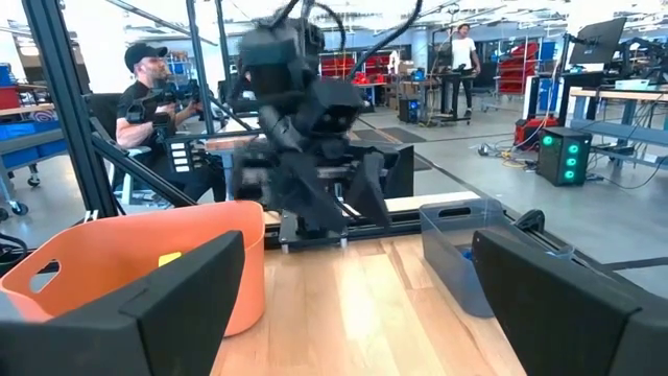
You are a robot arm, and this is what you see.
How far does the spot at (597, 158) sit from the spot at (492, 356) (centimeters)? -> 411.5 cm.
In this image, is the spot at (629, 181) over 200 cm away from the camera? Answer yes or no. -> Yes.
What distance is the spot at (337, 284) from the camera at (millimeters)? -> 500 mm.
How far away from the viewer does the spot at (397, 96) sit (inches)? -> 214.3 in.
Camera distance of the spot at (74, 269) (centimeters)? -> 44.4 cm.
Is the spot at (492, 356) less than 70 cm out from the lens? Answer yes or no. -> Yes.
